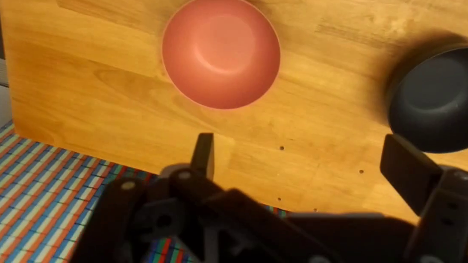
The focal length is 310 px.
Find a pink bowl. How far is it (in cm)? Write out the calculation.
Pixel: (222, 51)
Opposite edges: (178, 10), (263, 94)
Size in pixels = sqrt((263 - 178)**2 + (94 - 10)**2) = 120 px
True size ~ 17.6 cm
Distance from the camera = focal length * true size / size in pixels = 310 * 17.6 / 120 = 45.5 cm
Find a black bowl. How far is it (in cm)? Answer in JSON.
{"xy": [451, 98], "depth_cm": 50.5}
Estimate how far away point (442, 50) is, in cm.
42.4
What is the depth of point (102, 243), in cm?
8.2
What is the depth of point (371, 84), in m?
0.504
